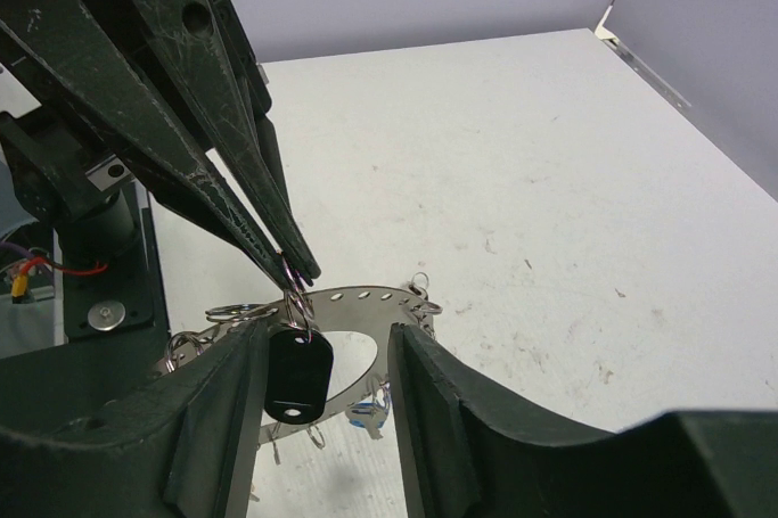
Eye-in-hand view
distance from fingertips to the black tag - 0.016 m
